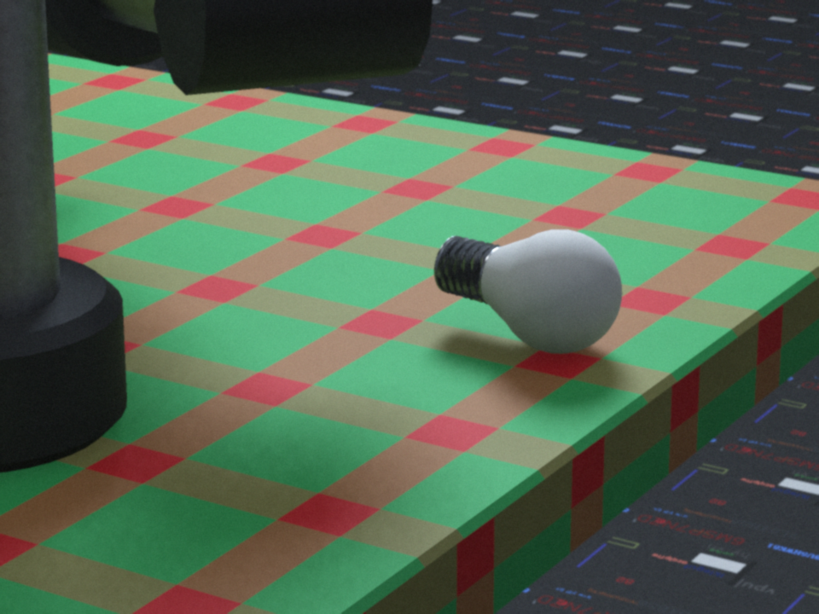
the bulb at column 537, row 286 depth value: 65.7 cm
depth at the spot at pixel column 159, row 30: 67.5 cm
depth to the spot at pixel column 94, row 342: 60.3 cm
measured depth of the spot at pixel column 143, row 101: 91.7 cm
